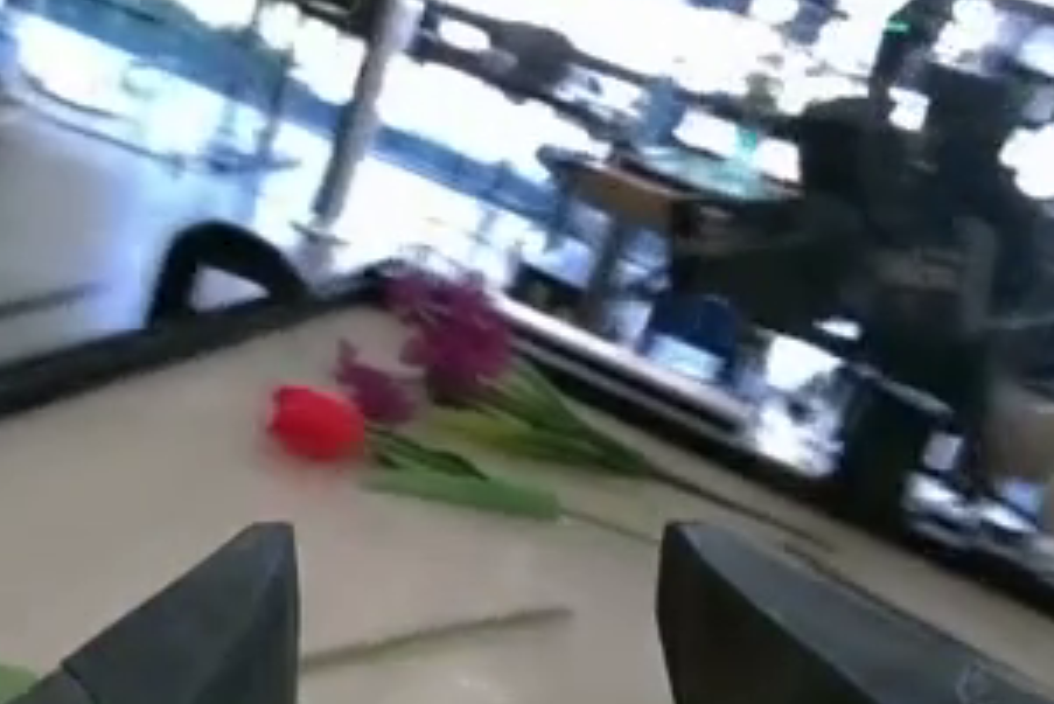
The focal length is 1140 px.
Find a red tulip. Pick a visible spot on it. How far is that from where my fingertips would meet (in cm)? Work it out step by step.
Where the fingertips would meet: at (481, 581), depth ≈ 11.0 cm
Red tulip: at (313, 418), depth ≈ 55.4 cm
Forward = object depth − fingertip depth = 55.4 − 11.0 = 44.4 cm
Right of the fingertips ≈ -4.0 cm
Down from the fingertips ≈ -0.2 cm
Total distance = √(forward² + right² + down²) = √(44.4² + (-4.0)² + (-0.2)²) = 44.6 cm
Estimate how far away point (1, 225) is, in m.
3.554
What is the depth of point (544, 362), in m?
0.809
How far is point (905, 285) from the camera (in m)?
0.571
